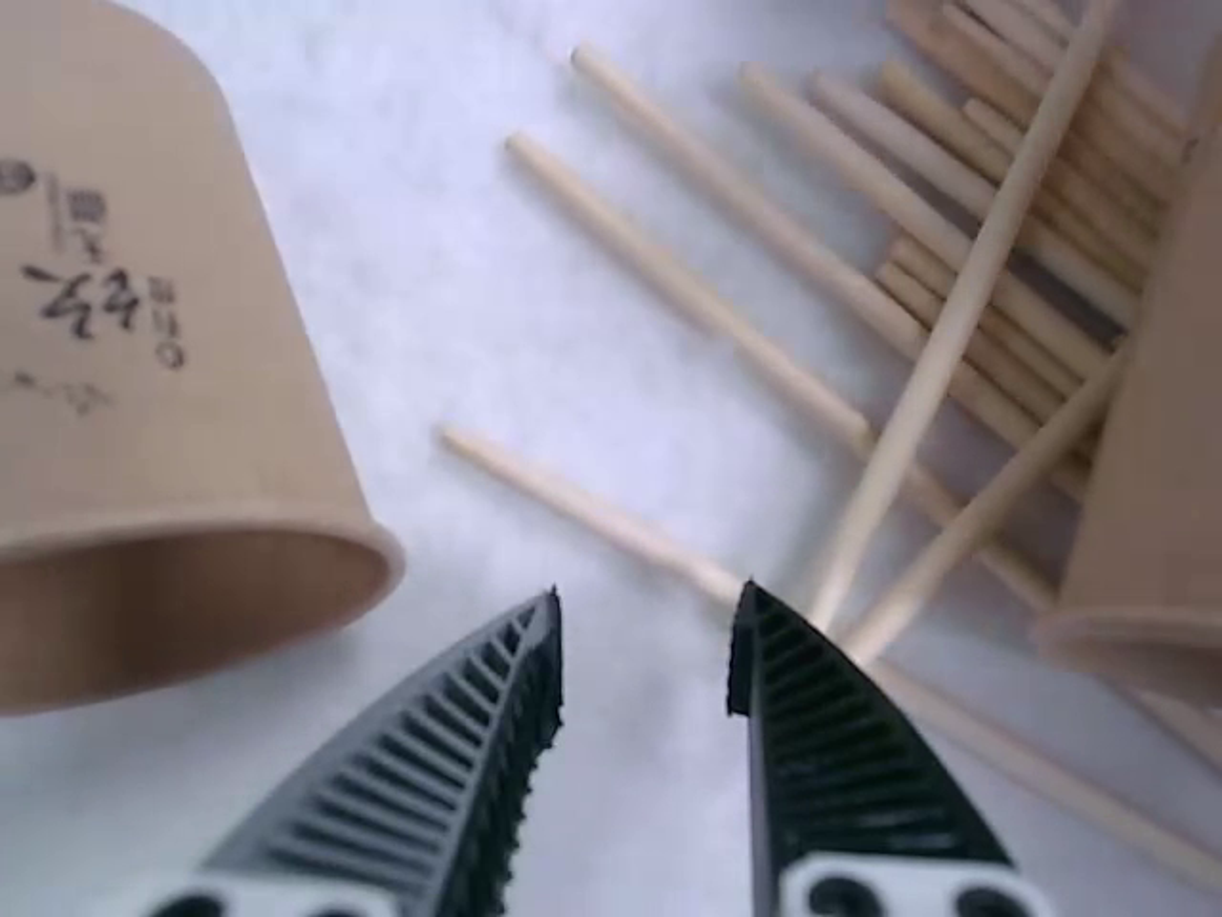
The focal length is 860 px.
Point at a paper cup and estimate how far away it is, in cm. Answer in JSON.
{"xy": [235, 514], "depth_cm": 8.6}
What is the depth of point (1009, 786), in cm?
13.5
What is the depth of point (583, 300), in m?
0.15
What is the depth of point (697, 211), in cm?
15.6
